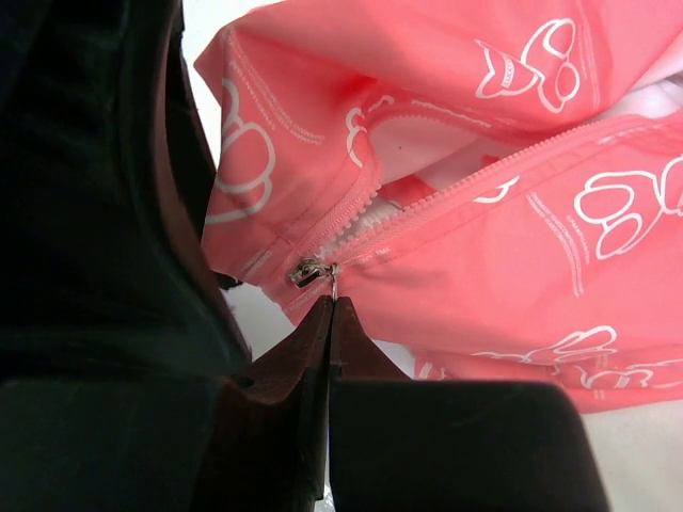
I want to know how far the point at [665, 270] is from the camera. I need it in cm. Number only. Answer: 20
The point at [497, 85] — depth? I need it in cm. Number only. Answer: 17
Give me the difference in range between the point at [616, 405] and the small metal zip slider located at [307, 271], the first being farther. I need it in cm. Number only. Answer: 9
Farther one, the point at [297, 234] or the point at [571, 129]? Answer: point at [571, 129]
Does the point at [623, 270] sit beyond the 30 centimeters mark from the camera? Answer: No.
